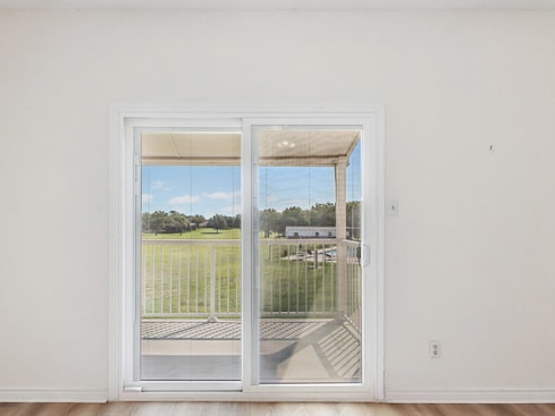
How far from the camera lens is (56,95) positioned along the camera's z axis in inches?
111

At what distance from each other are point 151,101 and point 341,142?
1.34 metres

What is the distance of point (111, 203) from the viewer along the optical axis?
2.81 m

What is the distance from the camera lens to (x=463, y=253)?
294 cm

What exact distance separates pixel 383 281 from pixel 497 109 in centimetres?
141

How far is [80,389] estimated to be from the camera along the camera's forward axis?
2748 millimetres

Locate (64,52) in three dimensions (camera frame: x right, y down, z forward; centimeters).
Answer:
(-145, -106, 282)

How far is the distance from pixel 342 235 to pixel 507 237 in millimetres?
1110

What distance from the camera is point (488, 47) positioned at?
2.98m

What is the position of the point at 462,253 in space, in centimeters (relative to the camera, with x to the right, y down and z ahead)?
(126, 31, 294)

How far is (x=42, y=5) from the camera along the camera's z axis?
2751 millimetres

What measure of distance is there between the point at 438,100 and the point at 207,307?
2.16m

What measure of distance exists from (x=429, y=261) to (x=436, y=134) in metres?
0.87

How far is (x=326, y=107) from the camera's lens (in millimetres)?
2911

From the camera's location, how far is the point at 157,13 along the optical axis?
2.87 metres

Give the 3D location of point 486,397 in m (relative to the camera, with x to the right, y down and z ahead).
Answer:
(1.40, 1.28, 2.89)

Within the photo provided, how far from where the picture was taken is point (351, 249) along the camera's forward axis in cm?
300

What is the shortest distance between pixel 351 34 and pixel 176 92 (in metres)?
1.25
